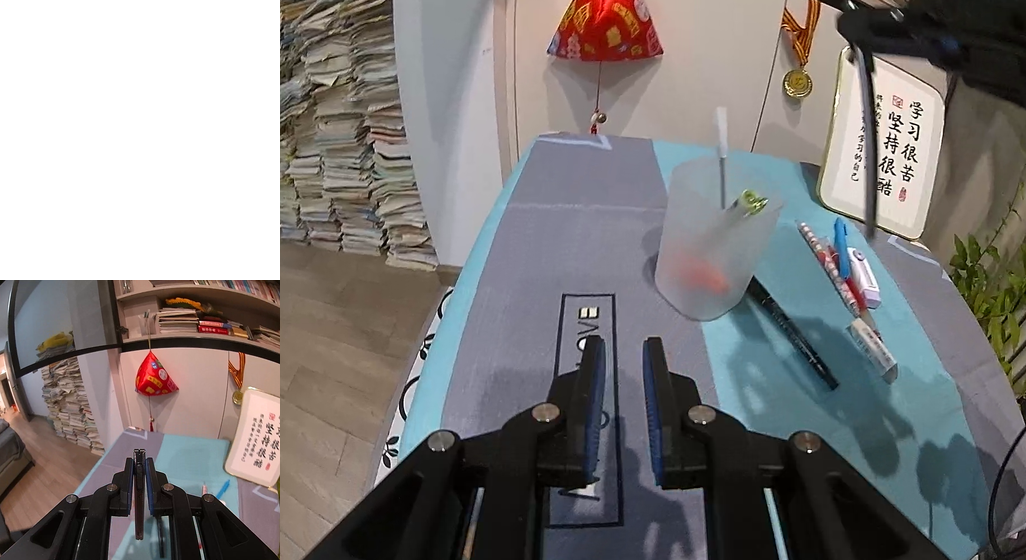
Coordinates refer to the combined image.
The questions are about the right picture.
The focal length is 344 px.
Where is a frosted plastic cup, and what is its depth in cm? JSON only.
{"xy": [716, 254], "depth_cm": 20.2}
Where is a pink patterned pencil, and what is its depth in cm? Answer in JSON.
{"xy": [830, 265], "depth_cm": 29.5}
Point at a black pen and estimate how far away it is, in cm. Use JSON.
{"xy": [792, 338], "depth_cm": 23.4}
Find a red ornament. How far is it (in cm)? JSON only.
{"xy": [607, 22], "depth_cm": 40.4}
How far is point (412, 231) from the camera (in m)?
0.87
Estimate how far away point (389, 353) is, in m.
0.70
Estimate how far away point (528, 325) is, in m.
0.22
